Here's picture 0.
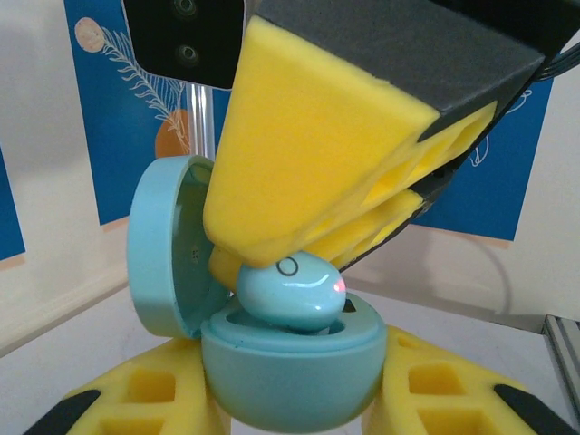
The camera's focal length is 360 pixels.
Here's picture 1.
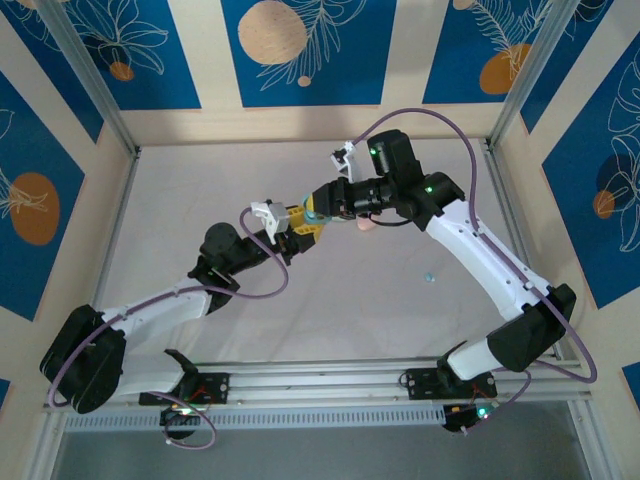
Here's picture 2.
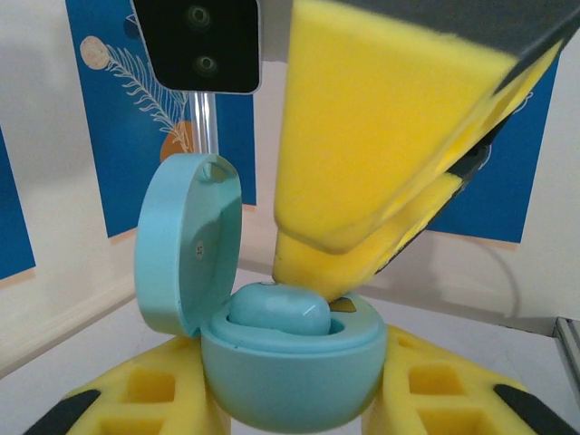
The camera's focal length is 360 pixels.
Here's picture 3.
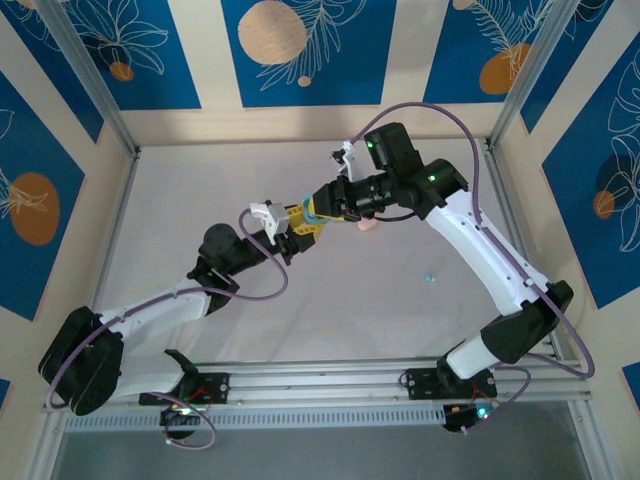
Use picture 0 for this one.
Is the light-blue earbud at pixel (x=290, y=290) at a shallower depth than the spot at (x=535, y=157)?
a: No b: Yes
b
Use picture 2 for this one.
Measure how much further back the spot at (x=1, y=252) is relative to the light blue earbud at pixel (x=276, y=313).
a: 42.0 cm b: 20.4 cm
a
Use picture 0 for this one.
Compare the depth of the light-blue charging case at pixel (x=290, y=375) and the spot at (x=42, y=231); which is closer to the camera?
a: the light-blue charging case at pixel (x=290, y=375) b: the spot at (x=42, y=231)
a
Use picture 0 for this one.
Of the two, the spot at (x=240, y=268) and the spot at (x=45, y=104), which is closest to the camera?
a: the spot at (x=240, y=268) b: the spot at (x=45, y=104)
a
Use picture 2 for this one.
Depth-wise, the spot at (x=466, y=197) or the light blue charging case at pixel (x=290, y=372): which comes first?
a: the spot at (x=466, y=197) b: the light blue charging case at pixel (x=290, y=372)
b
